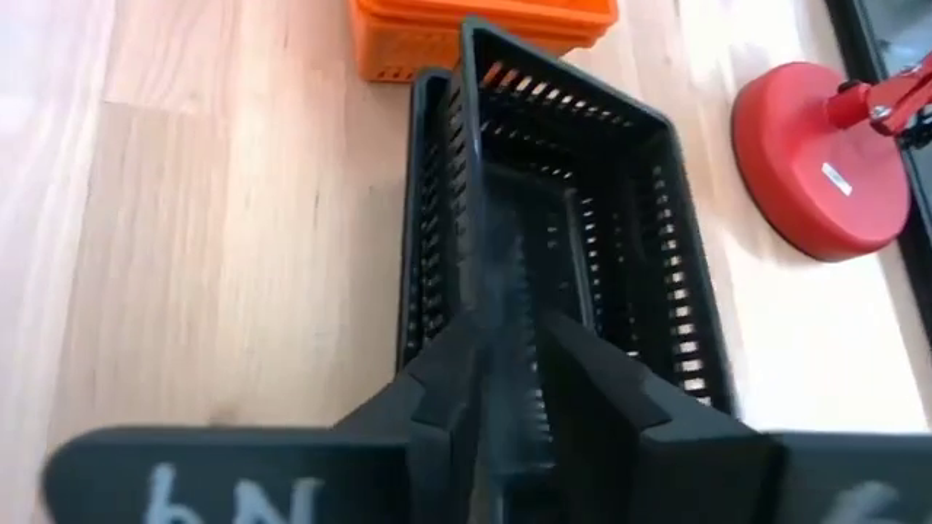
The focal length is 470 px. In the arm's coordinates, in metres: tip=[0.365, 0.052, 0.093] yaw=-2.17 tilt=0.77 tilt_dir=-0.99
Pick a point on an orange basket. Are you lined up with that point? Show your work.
Orange basket: at (402, 45)
Going straight down, the gripper lands at: (404, 383)
Error right in the image ≈ -0.019 m
Error up in the image ≈ 0.136 m
Image right, in the arm's axes = (cos(yaw), sin(yaw)) = (cos(-2.17), sin(-2.17)) = (-0.564, -0.826)
Image up, in the arm's axes = (-sin(yaw), cos(yaw)) = (0.826, -0.564)
Move = error right × image right + error up × image up = -0.019 × (-0.564, -0.826) + 0.136 × (0.826, -0.564) = (0.123, -0.061) m
Target = tip + move = (0.365, 0.052) + (0.123, -0.061) = (0.488, -0.009) m
Length of the move = √(0.123² + (-0.061)²) = 0.137 m
Lined up (within 0.02 m)? 0.137 ≥ 0.02, so no
